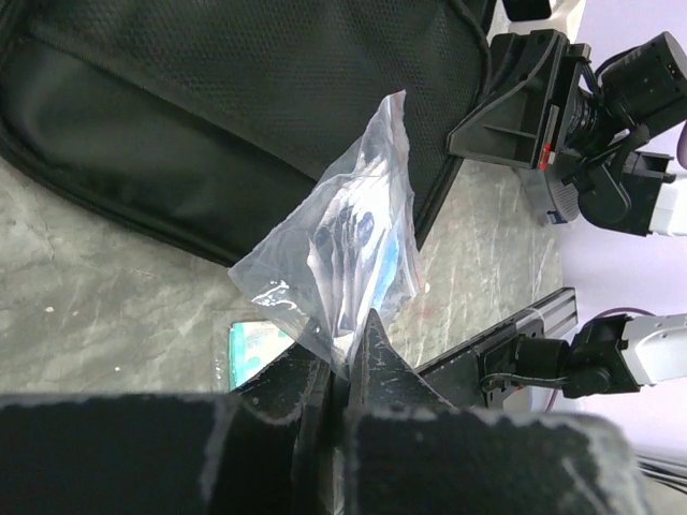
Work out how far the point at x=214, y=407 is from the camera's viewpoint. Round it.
4 cm
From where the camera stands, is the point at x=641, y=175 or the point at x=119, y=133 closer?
The point at x=119, y=133
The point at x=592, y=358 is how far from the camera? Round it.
49 cm
